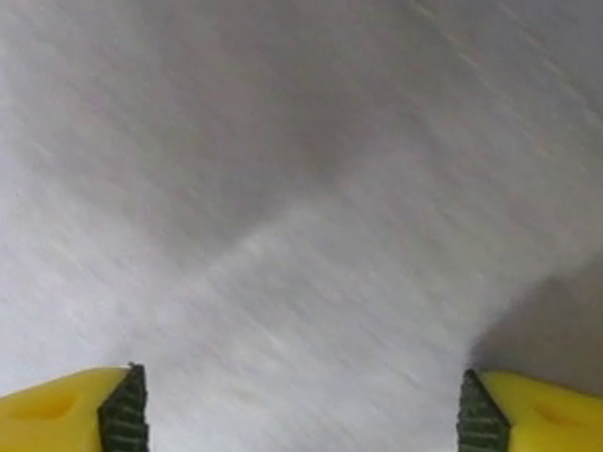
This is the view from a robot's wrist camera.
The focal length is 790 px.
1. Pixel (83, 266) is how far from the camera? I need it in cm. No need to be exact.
It's roughly 12 cm from the lens.
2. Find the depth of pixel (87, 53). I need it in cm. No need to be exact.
10 cm.
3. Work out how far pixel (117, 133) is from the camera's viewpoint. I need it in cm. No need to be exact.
Roughly 10 cm from the viewpoint.
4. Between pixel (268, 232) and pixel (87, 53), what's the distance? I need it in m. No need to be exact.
Approximately 0.03 m.
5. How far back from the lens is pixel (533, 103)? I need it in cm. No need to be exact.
Somewhere near 7 cm.
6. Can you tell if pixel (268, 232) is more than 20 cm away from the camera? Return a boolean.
false
